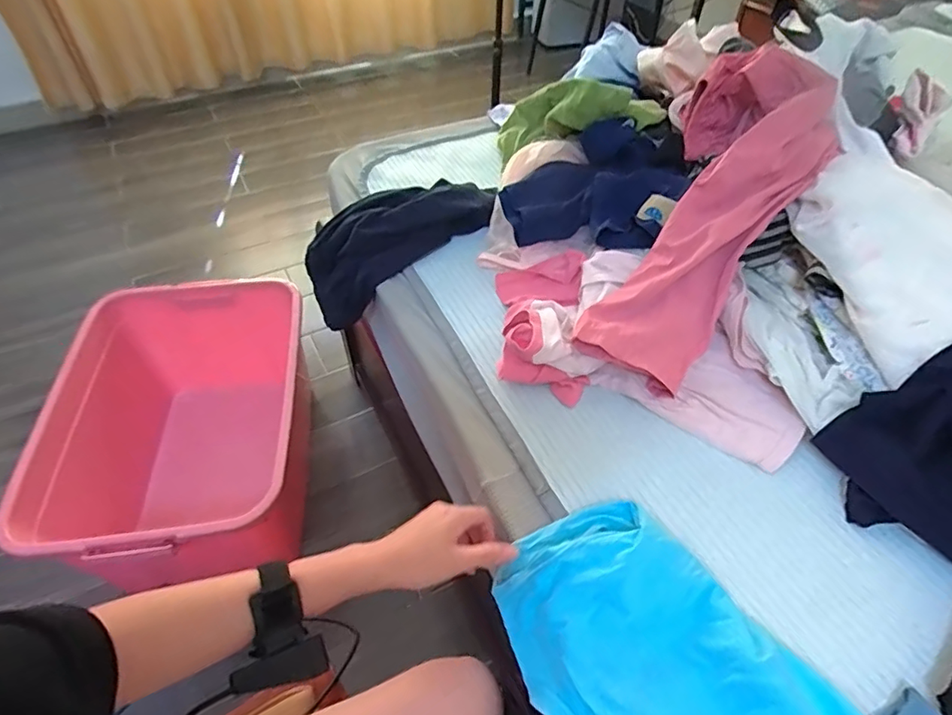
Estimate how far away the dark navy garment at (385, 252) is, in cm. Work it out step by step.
Opposite edges: (323, 320), (495, 192)
Real size ≈ 31.5 cm
Size in the image = √((495 - 323)² + (320 - 192)²) = 214 px
Focal length ≈ 540 px
Depth = focal length × real size / size in the image = 540 × 31.5 / 214 = 79.5 cm
